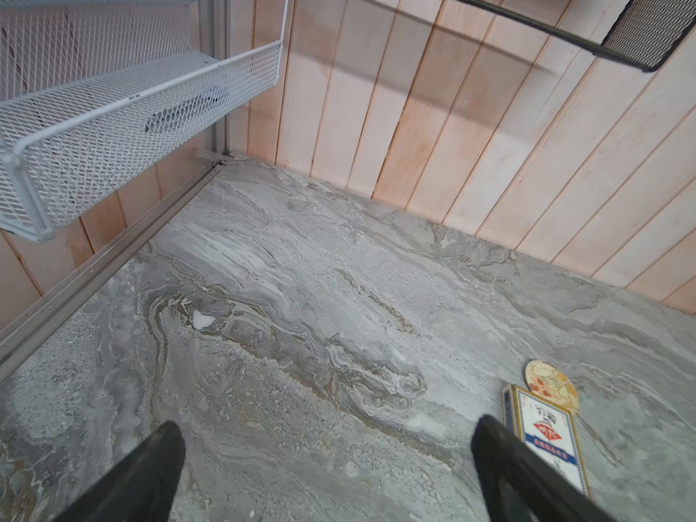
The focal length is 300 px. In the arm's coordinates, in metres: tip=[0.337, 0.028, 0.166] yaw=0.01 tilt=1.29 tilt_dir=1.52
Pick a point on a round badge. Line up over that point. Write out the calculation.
Round badge: pixel (548, 383)
Going straight down, the gripper lands: below the image
Offset right in the image ≈ 0.285 m
Offset up in the image ≈ 0.118 m
Image right, in the arm's axes = (cos(yaw), sin(yaw)) = (cos(0.01), sin(0.01)) = (1.000, 0.010)
Image up, in the arm's axes = (-sin(yaw), cos(yaw)) = (-0.010, 1.000)
Move = offset right × image right + offset up × image up = 0.285 × (1.000, 0.010) + 0.118 × (-0.010, 1.000) = (0.284, 0.121) m
Goal = tip + move = (0.337, 0.028) + (0.284, 0.121) = (0.621, 0.149) m
Distance to move = √(0.284² + 0.121²) = 0.309 m
Lined up before moving (within 0.02 m)? 0.309 ≥ 0.02, so no
